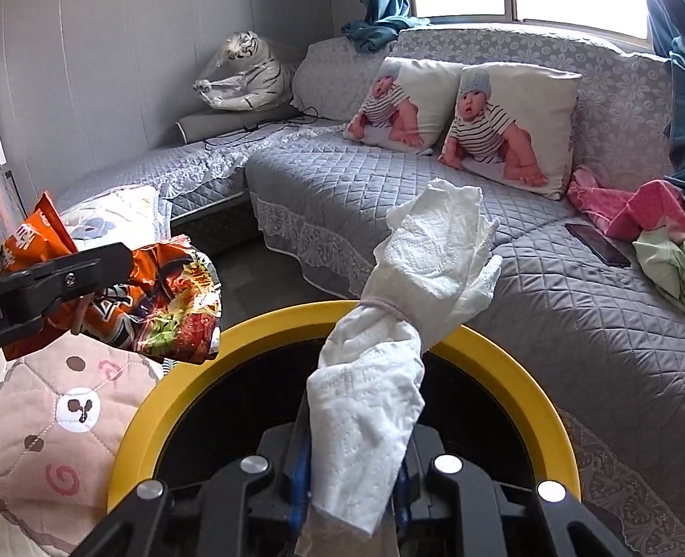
distance from camera to the spot at (341, 361) in metres?
Approximately 0.108 m.

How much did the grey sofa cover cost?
Can't tell from the photo.

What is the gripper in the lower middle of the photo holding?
It is holding a crumpled piece of white paper, tied or twisted around the middle.

Where along the depth axis is the spot at (146, 289), counting from the camera in metres?
Approximately 0.159 m.

Which one's nearer, the spot at (178, 197) or the crumpled white paper towel at (382, 373)?
The crumpled white paper towel at (382, 373).

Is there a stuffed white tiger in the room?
Yes, there is.

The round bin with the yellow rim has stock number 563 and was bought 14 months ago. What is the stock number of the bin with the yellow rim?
The bin's stock number is 563.

